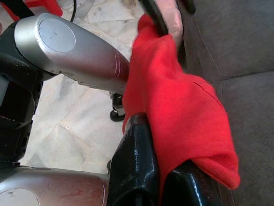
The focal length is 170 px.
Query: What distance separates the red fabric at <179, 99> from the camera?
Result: 0.075 m
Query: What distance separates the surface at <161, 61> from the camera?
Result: 0.114 m
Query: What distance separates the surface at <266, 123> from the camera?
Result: 0.378 m
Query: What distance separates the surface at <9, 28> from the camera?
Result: 0.226 m
